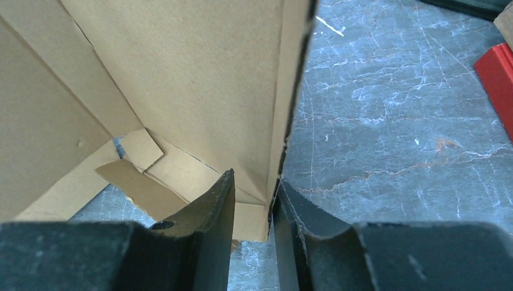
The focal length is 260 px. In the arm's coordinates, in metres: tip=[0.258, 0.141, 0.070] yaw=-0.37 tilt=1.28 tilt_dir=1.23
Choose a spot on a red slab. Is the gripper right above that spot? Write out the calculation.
Red slab: at (494, 65)
Going straight down, the gripper lands at: (260, 197)
Gap right in the picture ~ 0.192 m
Gap up in the picture ~ 0.099 m
Picture right, in the arm's axes = (cos(yaw), sin(yaw)) = (cos(-0.37), sin(-0.37)) = (0.932, -0.362)
Picture up, in the arm's axes = (-sin(yaw), cos(yaw)) = (0.362, 0.932)
Move = gap right * picture right + gap up * picture up = 0.192 * (0.932, -0.362) + 0.099 * (0.362, 0.932) = (0.215, 0.023) m
New position = tip + move = (0.258, 0.141) + (0.215, 0.023) = (0.473, 0.164) m
Length of the move = sqrt(0.215**2 + 0.023**2) = 0.216 m
Lined up (within 0.02 m)? 0.216 >= 0.02, so no
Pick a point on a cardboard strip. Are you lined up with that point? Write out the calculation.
Cardboard strip: at (75, 189)
Going straight down, the gripper lands at: (260, 197)
Gap right in the picture ~ -0.145 m
Gap up in the picture ~ 0.005 m
Picture right, in the arm's axes = (cos(yaw), sin(yaw)) = (cos(-0.37), sin(-0.37)) = (0.932, -0.362)
Picture up, in the arm's axes = (-sin(yaw), cos(yaw)) = (0.362, 0.932)
Move = gap right * picture right + gap up * picture up = -0.145 * (0.932, -0.362) + 0.005 * (0.362, 0.932) = (-0.133, 0.057) m
New position = tip + move = (0.258, 0.141) + (-0.133, 0.057) = (0.125, 0.198) m
Length of the move = sqrt((-0.133)**2 + 0.057**2) = 0.145 m
Lined up (within 0.02 m)? 0.145 >= 0.02, so no
